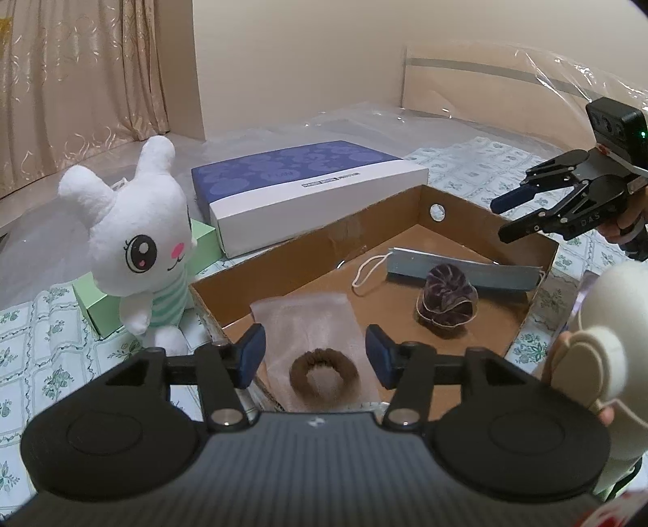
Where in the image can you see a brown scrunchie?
[324, 375]

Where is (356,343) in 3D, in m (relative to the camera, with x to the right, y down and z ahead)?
(0.034, 0.072, 0.241)

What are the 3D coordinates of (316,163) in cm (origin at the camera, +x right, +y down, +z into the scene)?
(0.2, -16.2, 51.0)

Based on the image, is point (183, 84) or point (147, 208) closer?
point (147, 208)

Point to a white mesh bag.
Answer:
[312, 320]

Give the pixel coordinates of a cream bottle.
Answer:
(600, 357)

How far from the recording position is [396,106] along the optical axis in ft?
5.363

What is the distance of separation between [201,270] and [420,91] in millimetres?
1704

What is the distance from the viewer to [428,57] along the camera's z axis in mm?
1388

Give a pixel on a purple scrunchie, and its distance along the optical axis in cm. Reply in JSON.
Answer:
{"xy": [446, 300], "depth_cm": 25.7}

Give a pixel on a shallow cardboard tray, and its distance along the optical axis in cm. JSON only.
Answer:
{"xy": [308, 251], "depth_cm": 31.0}

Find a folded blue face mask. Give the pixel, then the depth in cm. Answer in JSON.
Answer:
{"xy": [499, 275], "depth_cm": 27.4}

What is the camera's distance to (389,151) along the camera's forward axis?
2.514ft

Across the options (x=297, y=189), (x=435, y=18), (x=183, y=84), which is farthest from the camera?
(x=435, y=18)

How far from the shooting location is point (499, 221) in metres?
0.326

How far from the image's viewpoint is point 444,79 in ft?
4.498

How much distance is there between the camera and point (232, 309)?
0.270m

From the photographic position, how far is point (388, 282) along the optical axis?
32.7 cm

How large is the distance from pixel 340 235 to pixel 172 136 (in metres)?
1.417

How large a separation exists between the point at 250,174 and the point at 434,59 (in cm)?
155.4

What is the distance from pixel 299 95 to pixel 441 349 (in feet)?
4.199

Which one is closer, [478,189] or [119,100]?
[478,189]

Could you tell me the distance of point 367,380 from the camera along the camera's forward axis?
7.98 inches
